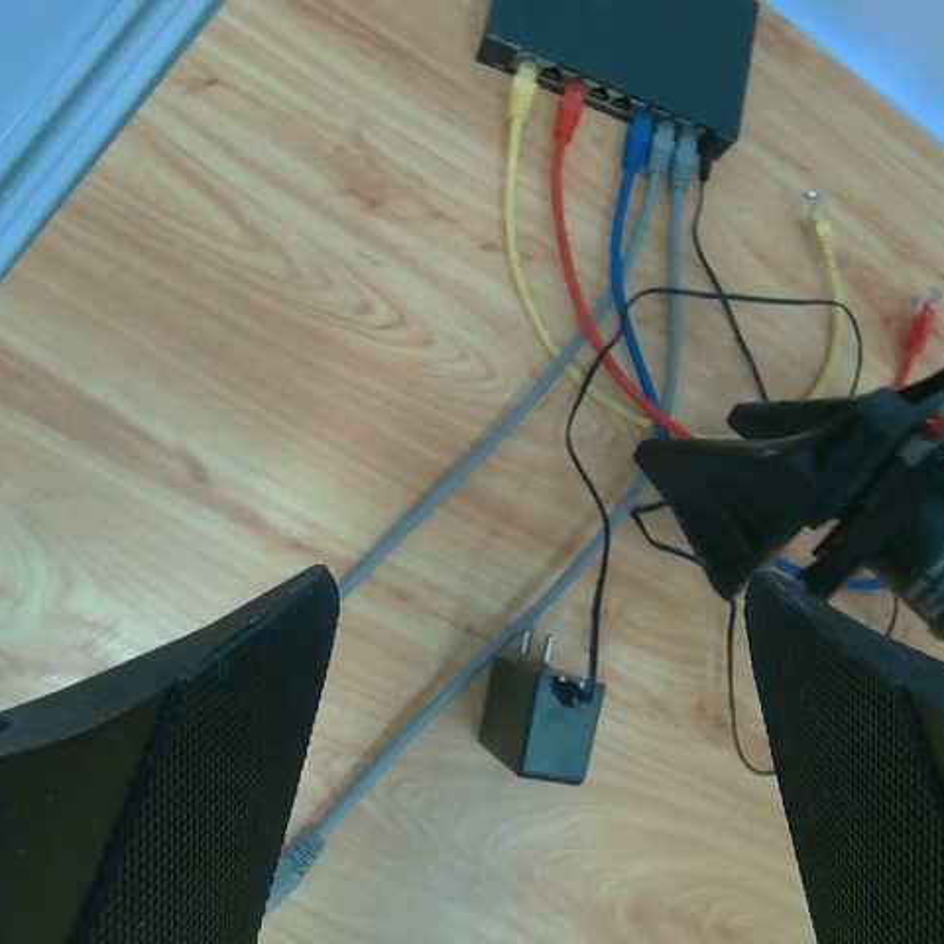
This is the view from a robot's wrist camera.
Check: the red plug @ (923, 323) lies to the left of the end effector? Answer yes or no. No.
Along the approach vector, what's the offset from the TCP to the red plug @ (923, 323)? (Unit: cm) 31.6 centimetres.
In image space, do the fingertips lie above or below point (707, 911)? Above.
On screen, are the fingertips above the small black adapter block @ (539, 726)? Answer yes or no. Yes.
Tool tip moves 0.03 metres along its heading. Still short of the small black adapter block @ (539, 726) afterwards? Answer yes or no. Yes.
